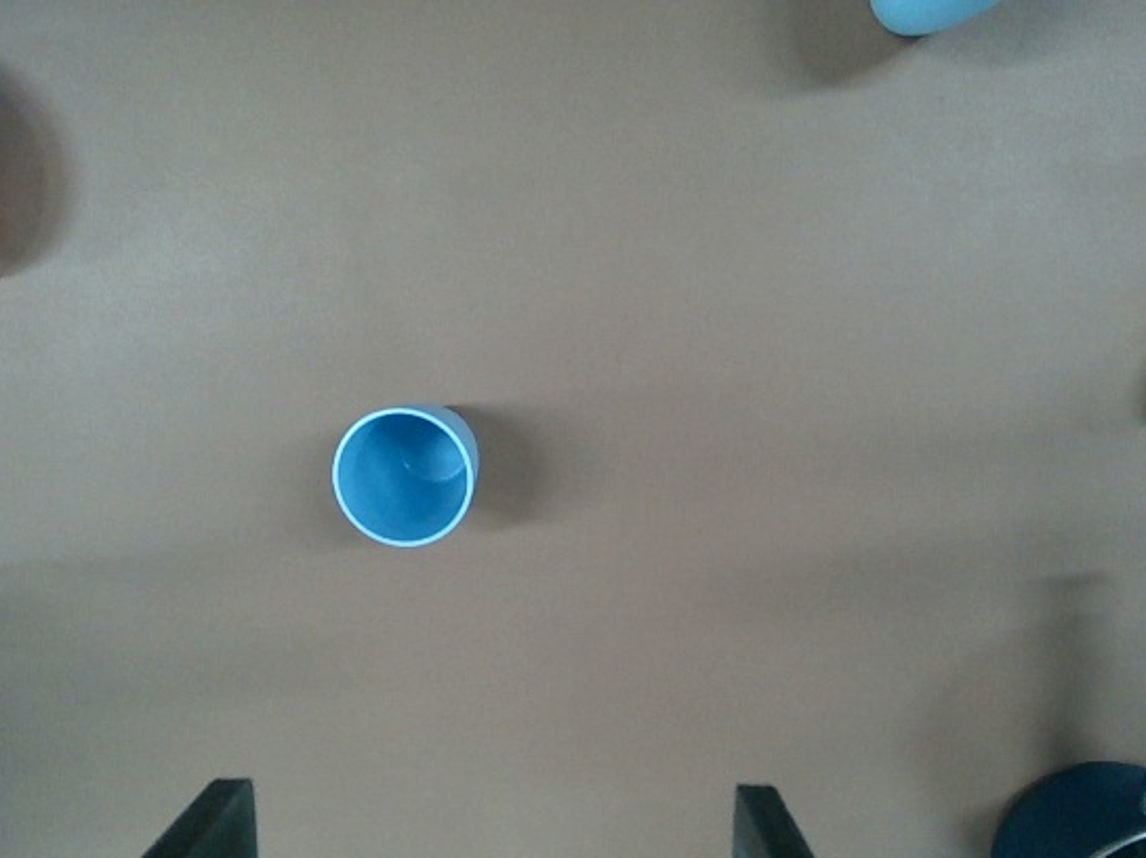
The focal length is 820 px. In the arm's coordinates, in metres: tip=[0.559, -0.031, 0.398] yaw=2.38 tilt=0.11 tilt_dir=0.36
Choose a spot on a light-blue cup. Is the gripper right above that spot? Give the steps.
Light-blue cup: pixel (408, 461)
Where the gripper would land: (561, 471)
Error right in the picture ~ -0.104 m
Error up in the picture ~ 0.008 m
Picture right, in the arm's axes = (cos(yaw), sin(yaw)) = (cos(2.38), sin(2.38)) = (-0.724, 0.690)
Picture up, in the arm's axes = (-sin(yaw), cos(yaw)) = (-0.690, -0.724)
Move = error right * picture right + error up * picture up = -0.104 * (-0.724, 0.690) + 0.008 * (-0.690, -0.724) = (0.070, -0.078) m
Goal = tip + move = (0.559, -0.031) + (0.070, -0.078) = (0.629, -0.109) m
Length of the move = sqrt(0.070**2 + (-0.078)**2) = 0.105 m
Lined up (within 0.02 m)? 0.105 >= 0.02, so no
